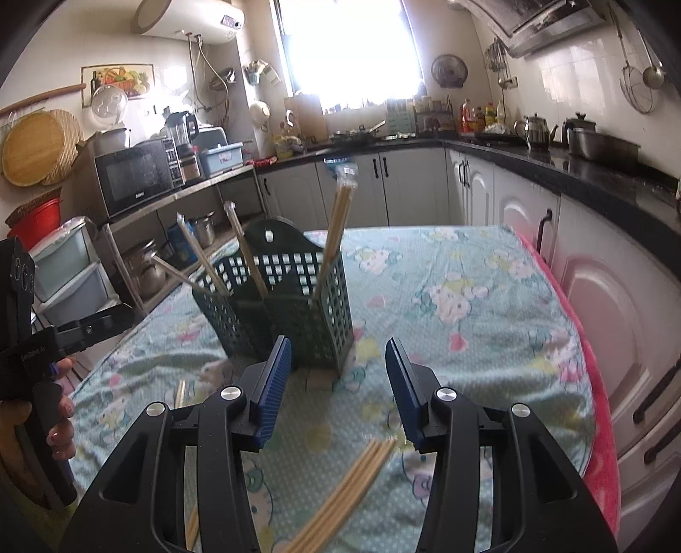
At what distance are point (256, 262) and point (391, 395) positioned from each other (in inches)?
8.92

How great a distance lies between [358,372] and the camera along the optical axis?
0.903 ft

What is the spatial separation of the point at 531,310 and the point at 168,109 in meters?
2.015

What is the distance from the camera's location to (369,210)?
166.7 cm

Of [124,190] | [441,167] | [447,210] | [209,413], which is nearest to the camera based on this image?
[209,413]

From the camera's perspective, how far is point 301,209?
1.758 metres

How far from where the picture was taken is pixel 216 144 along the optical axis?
147.3 centimetres

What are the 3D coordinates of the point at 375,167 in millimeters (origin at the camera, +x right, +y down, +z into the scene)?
(232, -696, 1500)

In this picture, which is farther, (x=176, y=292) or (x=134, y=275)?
(x=134, y=275)

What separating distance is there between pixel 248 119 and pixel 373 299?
1.982 metres

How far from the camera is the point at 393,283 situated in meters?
0.417

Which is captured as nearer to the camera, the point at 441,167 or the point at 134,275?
the point at 134,275

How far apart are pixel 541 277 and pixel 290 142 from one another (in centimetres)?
199.0

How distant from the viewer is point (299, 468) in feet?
0.615

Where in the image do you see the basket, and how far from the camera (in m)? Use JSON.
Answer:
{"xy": [290, 306], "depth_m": 0.248}

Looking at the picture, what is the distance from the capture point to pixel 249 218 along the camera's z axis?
171.4 centimetres

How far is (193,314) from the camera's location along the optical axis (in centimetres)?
44.9

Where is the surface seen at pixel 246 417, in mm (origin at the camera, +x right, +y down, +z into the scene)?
(-28, 42, 69)
